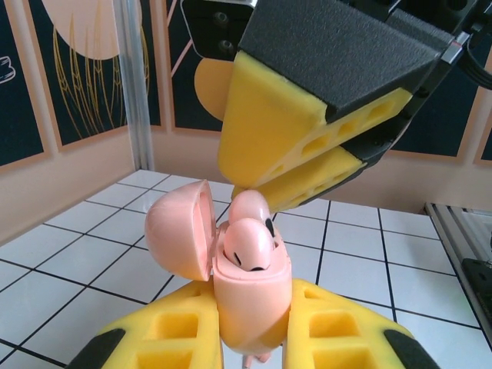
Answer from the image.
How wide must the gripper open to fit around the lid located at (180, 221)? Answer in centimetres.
1.9 cm or so.
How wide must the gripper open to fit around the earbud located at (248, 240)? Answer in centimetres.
1.2 cm or so.
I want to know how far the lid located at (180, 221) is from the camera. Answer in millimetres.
The camera is 72 mm from the lid located at (180, 221).
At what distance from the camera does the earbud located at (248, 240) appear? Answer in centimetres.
Approximately 7.4 cm.
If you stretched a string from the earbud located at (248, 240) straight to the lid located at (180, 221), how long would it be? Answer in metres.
The distance is about 0.017 m.
